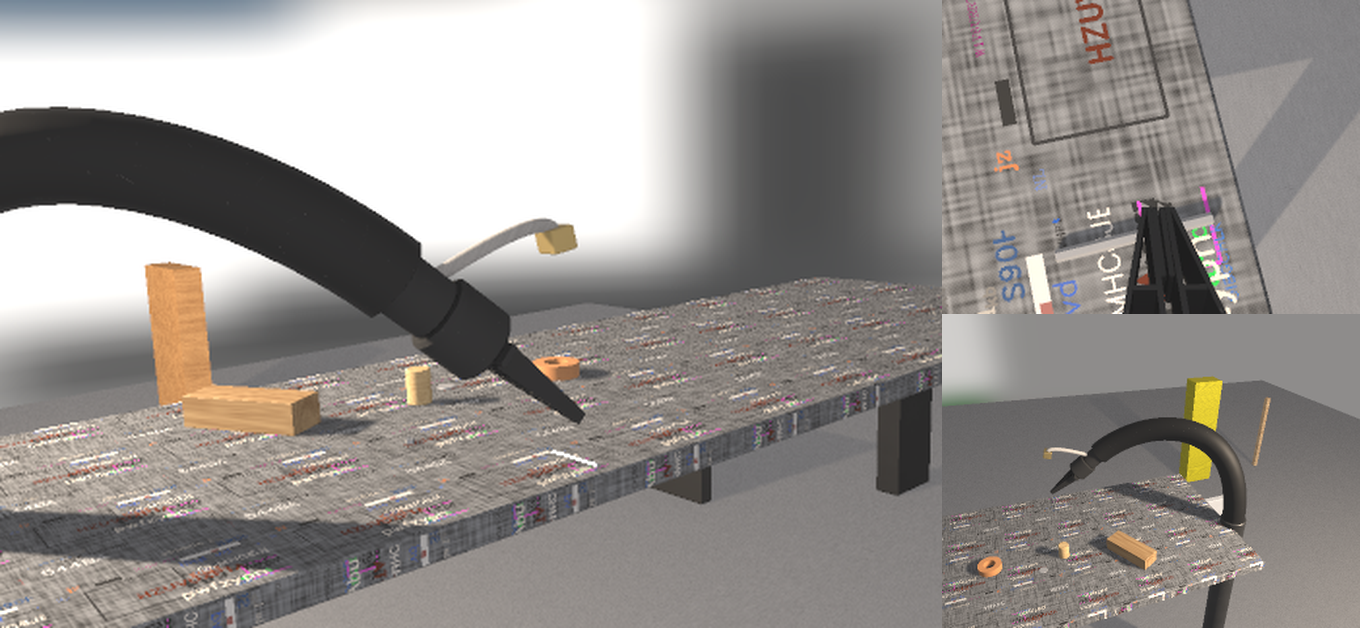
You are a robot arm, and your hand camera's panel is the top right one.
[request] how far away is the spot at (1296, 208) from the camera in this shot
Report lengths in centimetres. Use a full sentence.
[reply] The z-distance from the camera to the spot at (1296, 208) is 115.6 centimetres.
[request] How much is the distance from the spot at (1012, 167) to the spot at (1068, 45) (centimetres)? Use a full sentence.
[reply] The real-world distance between the spot at (1012, 167) and the spot at (1068, 45) is approximately 5.6 centimetres.
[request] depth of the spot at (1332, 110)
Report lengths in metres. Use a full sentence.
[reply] From where the picture was taken, the spot at (1332, 110) is about 1.202 metres away.
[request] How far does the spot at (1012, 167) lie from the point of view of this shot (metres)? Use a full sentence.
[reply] The range from the camera to the spot at (1012, 167) is 0.196 metres.
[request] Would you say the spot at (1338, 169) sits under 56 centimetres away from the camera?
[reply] No.
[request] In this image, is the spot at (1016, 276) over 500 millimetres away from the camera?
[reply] No.
